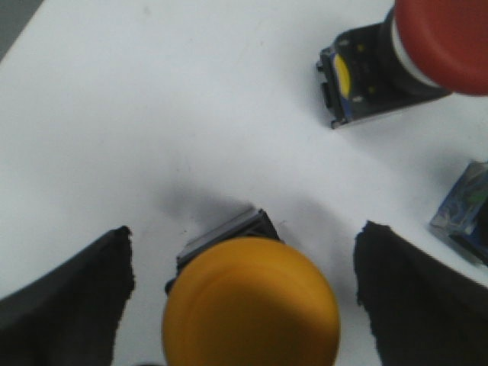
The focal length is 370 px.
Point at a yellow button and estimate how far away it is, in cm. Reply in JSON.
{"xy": [252, 306], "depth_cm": 7.7}
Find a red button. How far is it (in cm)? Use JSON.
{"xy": [438, 42], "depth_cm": 8.3}
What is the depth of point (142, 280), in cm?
15.0
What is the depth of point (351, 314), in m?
0.155
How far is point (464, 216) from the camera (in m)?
0.142
